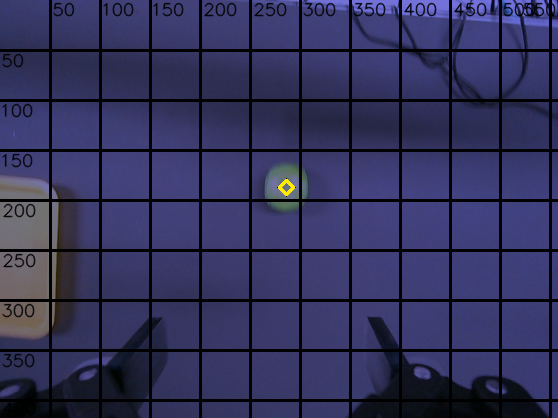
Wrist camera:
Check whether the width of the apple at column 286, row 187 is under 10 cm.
Yes.
